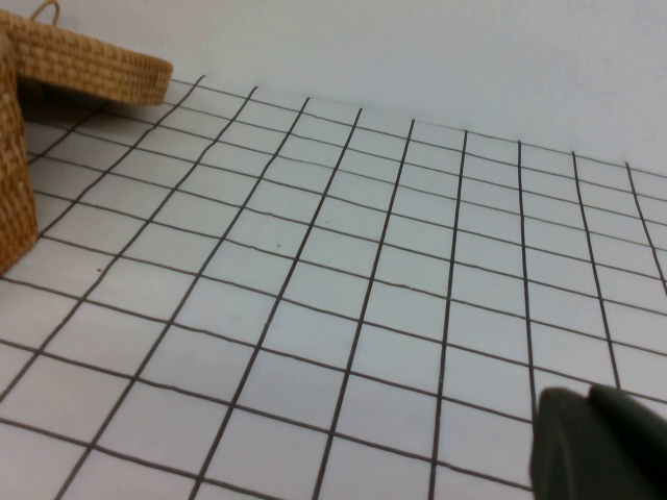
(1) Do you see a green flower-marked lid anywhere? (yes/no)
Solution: No.
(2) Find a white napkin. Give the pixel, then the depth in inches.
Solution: The camera can't see the white napkin from here.
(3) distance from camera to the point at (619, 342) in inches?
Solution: 15.6 inches.
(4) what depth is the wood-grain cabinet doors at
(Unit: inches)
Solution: This photo doesn't show any wood-grain cabinet doors.
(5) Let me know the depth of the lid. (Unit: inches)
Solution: 15.4 inches.
